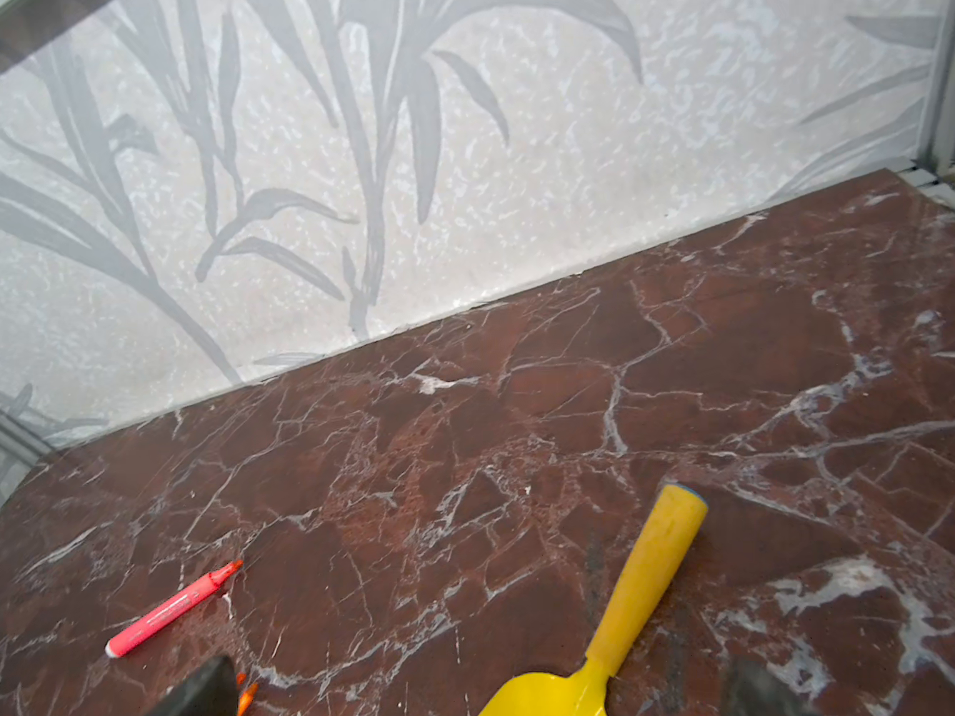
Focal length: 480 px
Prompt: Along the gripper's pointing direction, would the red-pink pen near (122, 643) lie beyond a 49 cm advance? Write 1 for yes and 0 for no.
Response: 0

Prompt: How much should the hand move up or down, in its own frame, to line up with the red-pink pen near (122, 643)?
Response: The up/down offset of the red-pink pen near (122, 643) from the tool axis, in gripper coordinates, is 25.3 cm down.

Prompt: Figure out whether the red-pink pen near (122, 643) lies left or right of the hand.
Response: The red-pink pen near (122, 643) lies to the gripper's left.

